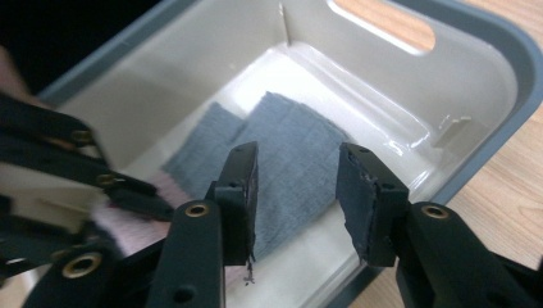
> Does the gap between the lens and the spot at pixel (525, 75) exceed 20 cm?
no
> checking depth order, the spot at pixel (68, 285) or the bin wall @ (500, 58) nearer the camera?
the spot at pixel (68, 285)
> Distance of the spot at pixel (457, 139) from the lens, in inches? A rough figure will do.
7 in
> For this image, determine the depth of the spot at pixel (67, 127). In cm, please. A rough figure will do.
12 cm
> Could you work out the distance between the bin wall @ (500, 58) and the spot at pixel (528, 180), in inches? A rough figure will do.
4 in
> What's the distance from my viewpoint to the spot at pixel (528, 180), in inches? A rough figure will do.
7 in
